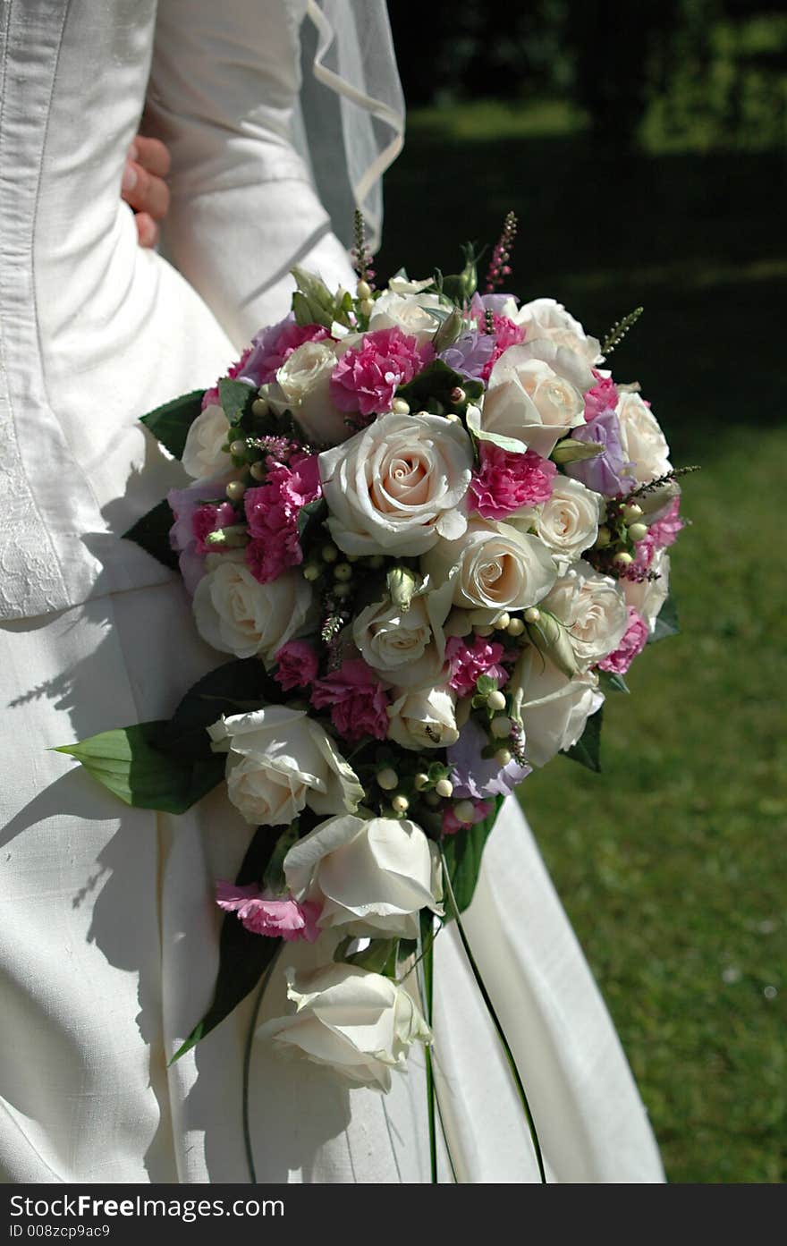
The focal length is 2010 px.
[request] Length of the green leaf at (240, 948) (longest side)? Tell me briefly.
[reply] Roughly 4.4 inches at its longest.
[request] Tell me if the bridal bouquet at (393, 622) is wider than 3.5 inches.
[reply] yes
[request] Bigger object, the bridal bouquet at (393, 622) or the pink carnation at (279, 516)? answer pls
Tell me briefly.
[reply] I'd go with the bridal bouquet.
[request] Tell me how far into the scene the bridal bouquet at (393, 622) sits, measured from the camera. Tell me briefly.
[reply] It's about 33.1 inches away.
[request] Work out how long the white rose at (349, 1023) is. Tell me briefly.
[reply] Around 2.8 inches long.
